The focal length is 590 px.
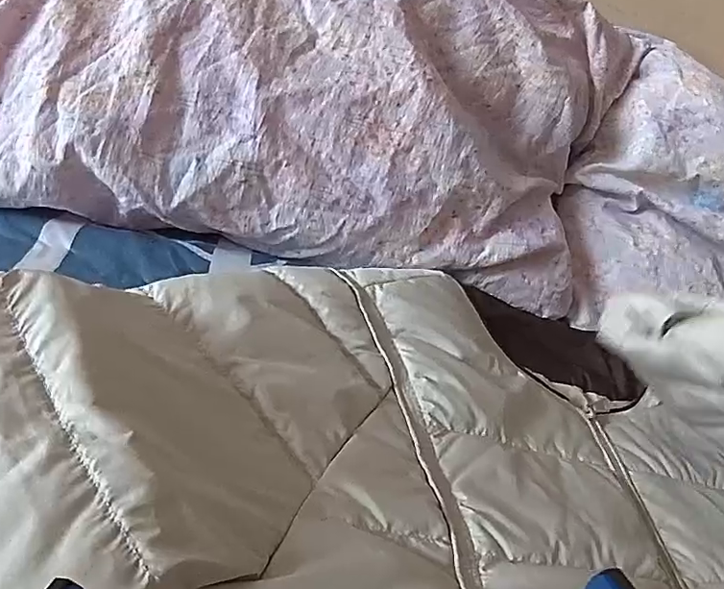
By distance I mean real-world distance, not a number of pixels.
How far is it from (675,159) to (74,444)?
52.8 centimetres

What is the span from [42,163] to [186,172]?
0.351ft

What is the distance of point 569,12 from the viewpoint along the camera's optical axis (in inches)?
18.94

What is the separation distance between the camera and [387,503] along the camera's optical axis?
239 millimetres

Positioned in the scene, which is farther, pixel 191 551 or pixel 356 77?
pixel 356 77

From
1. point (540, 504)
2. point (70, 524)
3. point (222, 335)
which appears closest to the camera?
point (70, 524)

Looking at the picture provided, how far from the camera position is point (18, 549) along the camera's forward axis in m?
0.150

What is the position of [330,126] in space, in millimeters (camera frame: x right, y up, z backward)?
(-21, 121, -411)

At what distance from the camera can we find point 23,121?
38.0 cm

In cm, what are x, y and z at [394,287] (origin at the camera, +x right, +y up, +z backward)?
(2.1, 0.5, -39.4)

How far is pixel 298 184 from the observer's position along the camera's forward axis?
413 millimetres

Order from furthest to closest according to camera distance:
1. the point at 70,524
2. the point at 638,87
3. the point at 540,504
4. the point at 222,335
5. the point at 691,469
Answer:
the point at 638,87, the point at 691,469, the point at 222,335, the point at 540,504, the point at 70,524

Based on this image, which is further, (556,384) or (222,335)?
(556,384)

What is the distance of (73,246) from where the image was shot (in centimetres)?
39.0

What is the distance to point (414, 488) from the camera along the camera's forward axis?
0.256 metres

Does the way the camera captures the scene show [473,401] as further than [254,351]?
Yes

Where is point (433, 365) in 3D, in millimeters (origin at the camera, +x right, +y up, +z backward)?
(42, -42, -348)

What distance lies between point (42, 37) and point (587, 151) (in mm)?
487

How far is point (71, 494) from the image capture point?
0.170 m

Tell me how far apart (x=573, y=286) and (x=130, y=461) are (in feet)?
1.331

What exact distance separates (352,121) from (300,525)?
11.55 inches

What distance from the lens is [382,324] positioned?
373 millimetres

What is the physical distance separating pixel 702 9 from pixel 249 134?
0.519 meters
